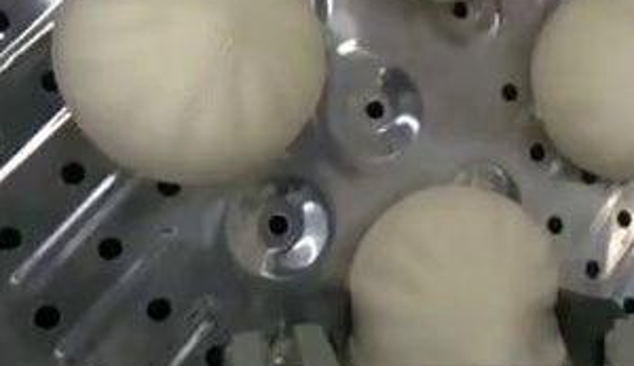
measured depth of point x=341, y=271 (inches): 9
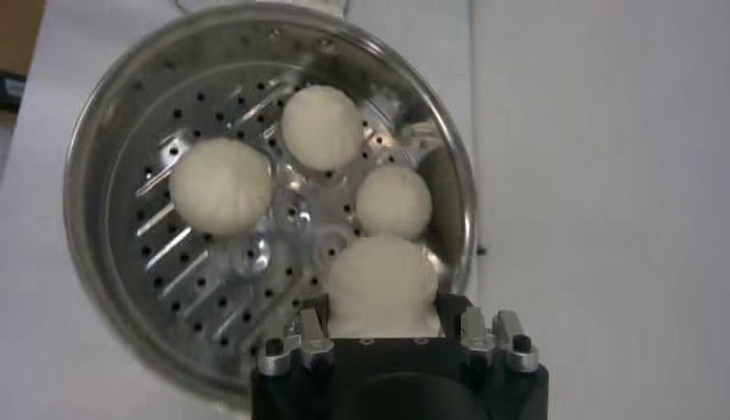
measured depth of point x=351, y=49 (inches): 13
